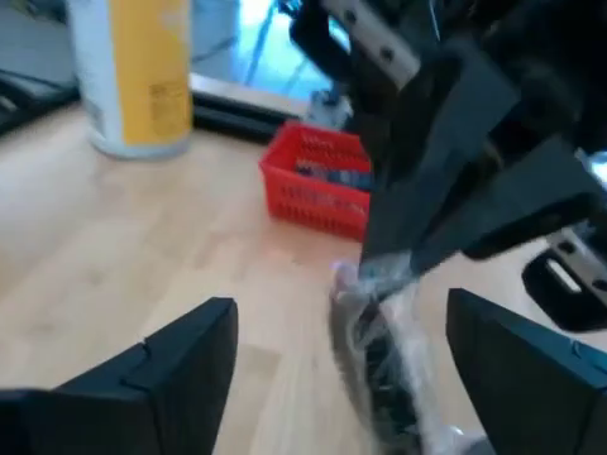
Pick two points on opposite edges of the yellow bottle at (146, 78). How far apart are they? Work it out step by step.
True size ≈ 10.4 cm
Opposite edges: (78, 80), (188, 78)
Apparent size = √((188 − 78)² + (80 − 78)²) = 110 px
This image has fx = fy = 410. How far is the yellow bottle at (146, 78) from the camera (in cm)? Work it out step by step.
Depth = focal length × true size / apparent size = 410 × 10.4 / 110 = 38.8 cm
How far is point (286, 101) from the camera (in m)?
0.62
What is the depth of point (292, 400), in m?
0.24
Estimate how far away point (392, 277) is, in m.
0.11
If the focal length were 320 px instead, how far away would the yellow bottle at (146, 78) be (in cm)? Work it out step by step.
Depth = focal length × true size / apparent size = 320 × 10.4 / 110 = 30.3 cm
